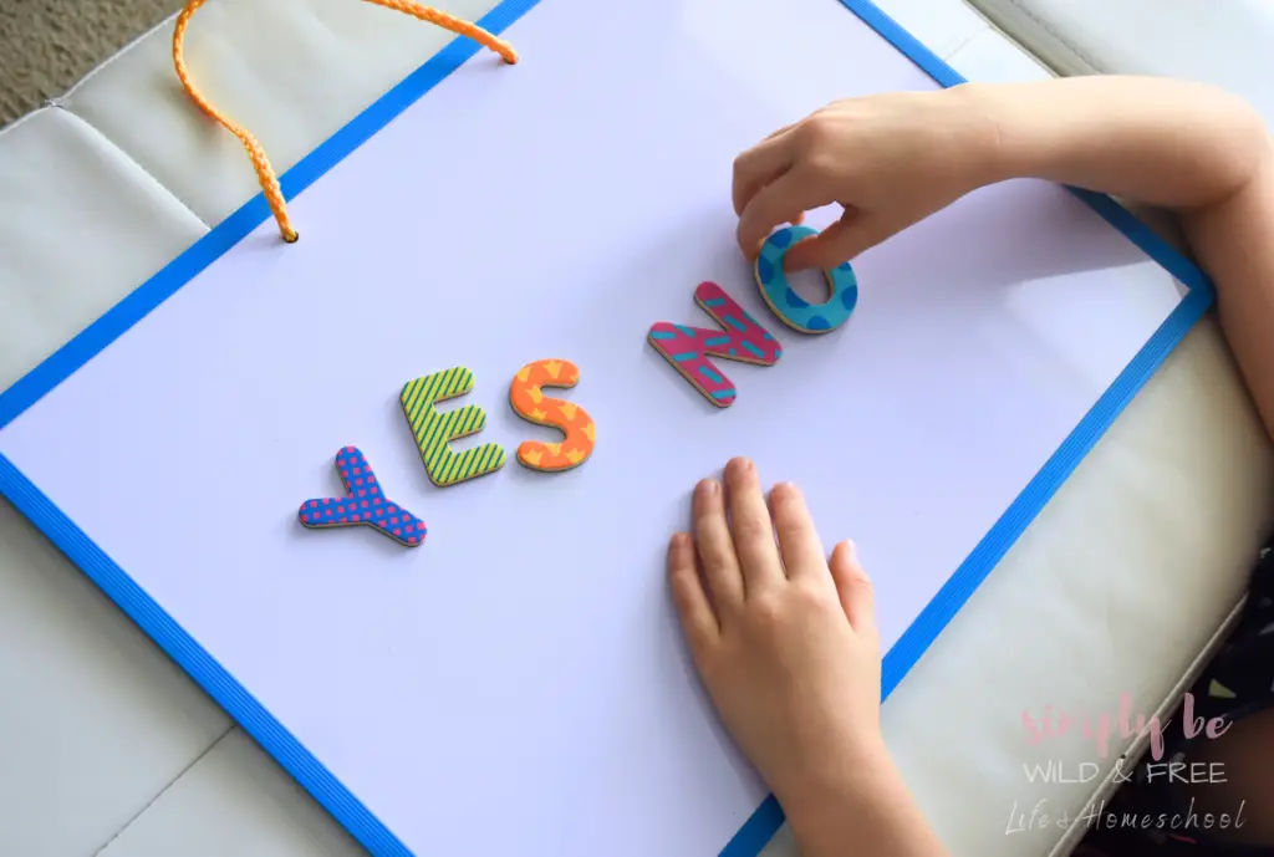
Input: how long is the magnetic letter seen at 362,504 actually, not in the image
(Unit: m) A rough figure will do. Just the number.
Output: 0.04
